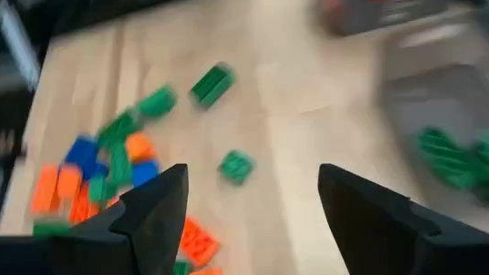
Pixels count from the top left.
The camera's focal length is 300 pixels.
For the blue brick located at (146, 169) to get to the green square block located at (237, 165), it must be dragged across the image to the right.
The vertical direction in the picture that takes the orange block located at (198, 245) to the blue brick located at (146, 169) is up.
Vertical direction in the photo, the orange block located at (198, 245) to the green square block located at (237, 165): up.
